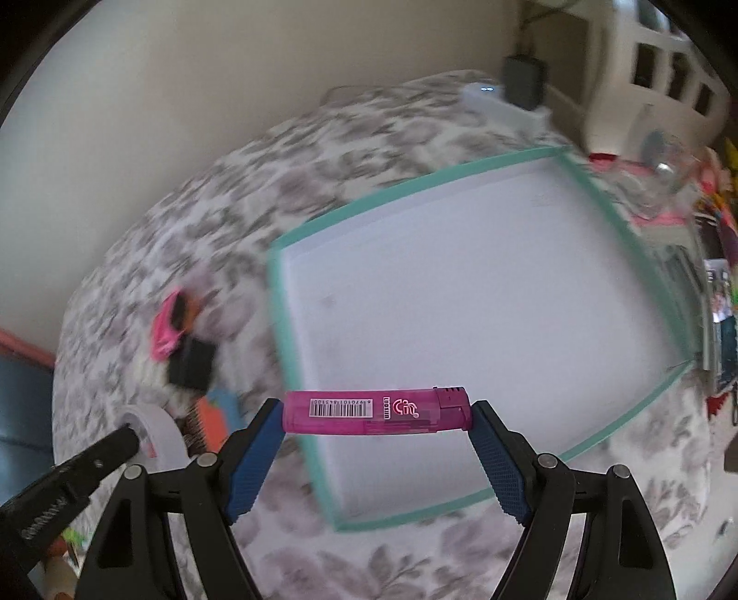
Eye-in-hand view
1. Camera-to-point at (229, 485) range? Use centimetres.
About 6.1cm.
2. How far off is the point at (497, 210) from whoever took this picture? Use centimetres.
About 21.4cm.
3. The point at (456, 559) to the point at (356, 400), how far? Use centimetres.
About 14.6cm.
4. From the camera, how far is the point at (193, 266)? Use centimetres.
About 27.7cm.
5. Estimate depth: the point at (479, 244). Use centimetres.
About 20.8cm.
